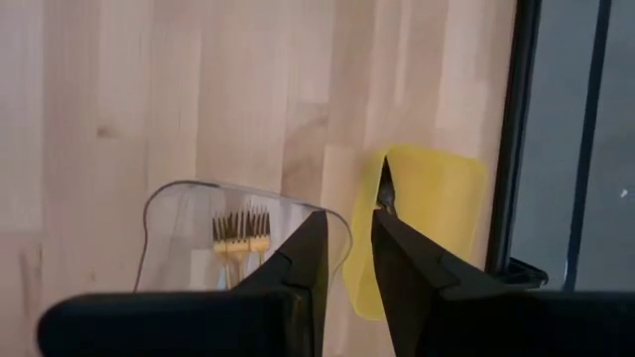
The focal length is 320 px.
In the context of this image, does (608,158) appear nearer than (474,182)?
No

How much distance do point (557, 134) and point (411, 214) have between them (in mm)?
1574

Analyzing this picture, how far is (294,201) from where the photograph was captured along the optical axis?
0.370 meters

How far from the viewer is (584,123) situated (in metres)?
1.579

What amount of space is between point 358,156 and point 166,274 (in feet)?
0.827

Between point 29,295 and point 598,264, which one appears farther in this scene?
point 598,264

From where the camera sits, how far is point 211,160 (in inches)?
13.62

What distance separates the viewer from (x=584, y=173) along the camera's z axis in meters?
1.589

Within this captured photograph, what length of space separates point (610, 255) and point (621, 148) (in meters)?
0.562

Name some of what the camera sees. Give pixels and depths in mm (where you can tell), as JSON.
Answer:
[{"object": "clear tray", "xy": [174, 223]}, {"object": "yellow tray", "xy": [437, 212], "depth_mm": 412}]

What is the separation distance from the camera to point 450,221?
16.32 inches

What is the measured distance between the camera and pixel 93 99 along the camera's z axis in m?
0.315

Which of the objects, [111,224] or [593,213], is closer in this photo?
[111,224]

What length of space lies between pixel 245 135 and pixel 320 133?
85mm

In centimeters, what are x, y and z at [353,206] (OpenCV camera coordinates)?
(4.4, 3.2, 38.7)

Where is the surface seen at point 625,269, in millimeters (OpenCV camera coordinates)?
(1652, 478, 1706)

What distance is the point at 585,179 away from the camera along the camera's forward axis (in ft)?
5.231

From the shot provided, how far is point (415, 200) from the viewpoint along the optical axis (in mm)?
403
